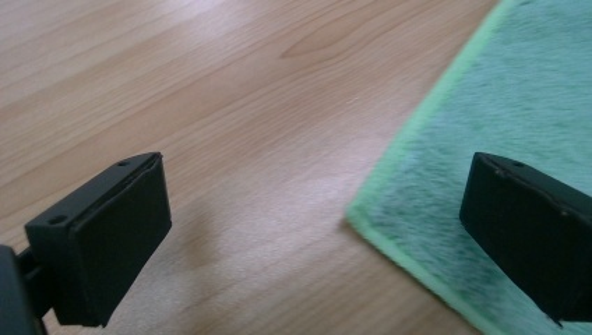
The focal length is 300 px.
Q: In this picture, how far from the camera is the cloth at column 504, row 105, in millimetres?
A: 124 millimetres
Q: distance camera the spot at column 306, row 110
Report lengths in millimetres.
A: 125 millimetres
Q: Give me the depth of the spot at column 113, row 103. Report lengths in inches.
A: 5.0 inches
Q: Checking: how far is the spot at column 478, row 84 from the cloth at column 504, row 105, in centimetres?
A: 1.4 centimetres
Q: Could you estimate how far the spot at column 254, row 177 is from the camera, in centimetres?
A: 11.4 centimetres
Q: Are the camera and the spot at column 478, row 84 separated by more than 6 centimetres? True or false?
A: True
